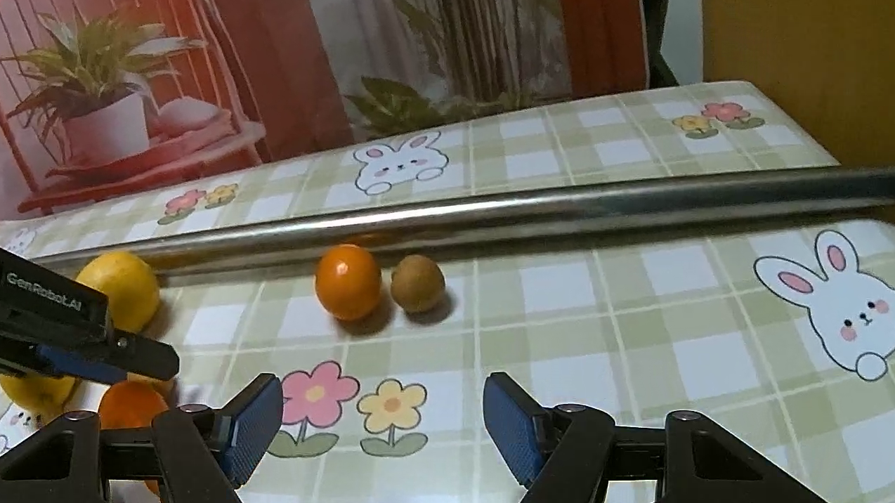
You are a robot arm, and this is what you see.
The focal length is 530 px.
> To bring the orange near column 349, row 277 into the middle of the view after focusing on the yellow citrus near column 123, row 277, should I tell the operator to pan right or left?
right
> Someone meant to say 'the left one' of the yellow citrus and the brownish round fruit near column 415, row 280, as the camera sees them, but said 'the right one' by mistake. Which did they intend, the yellow citrus or the brownish round fruit near column 415, row 280?
the yellow citrus
